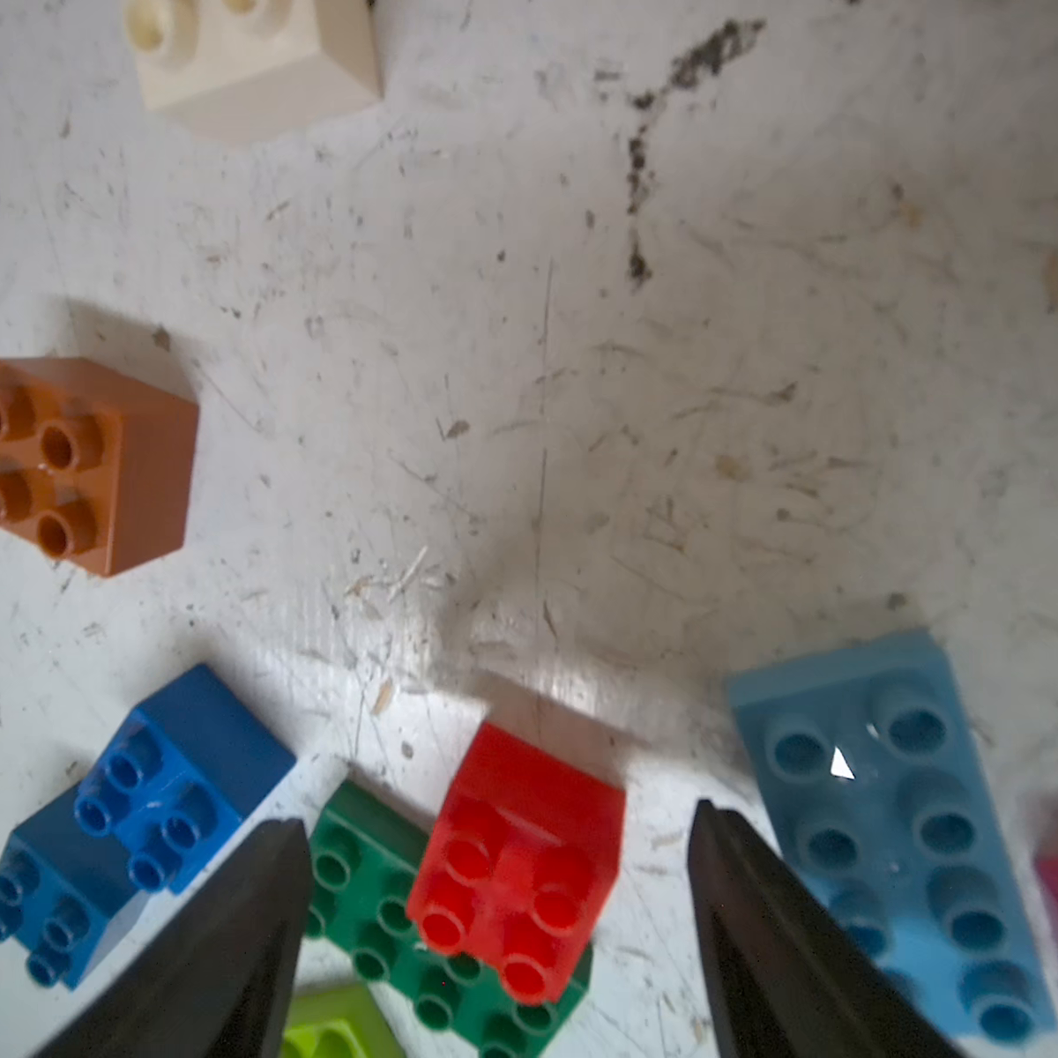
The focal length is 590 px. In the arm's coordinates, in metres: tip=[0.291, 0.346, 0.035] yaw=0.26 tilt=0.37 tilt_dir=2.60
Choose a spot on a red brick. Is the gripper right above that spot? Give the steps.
Red brick: pixel (522, 883)
Spot straight below the gripper: (506, 809)
Gap right in the picture ≈ 0.003 m
Gap up in the picture ≈ -0.012 m
Picture right, in the arm's axes = (cos(yaw), sin(yaw)) = (cos(0.26), sin(0.26)) = (0.966, 0.257)
Picture up, in the arm's axes = (-sin(yaw), cos(yaw)) = (-0.257, 0.966)
Move = gap right × picture right + gap up × picture up = 0.003 × (0.966, 0.257) + (-0.012) × (-0.257, 0.966) = (0.006, -0.011) m
Target = tip + move = (0.291, 0.346) + (0.006, -0.011) = (0.297, 0.335) m
Length of the move = √(0.006² + (-0.011)²) = 0.013 m
Lined up (within 0.02 m)? 0.013 < 0.02, so yes
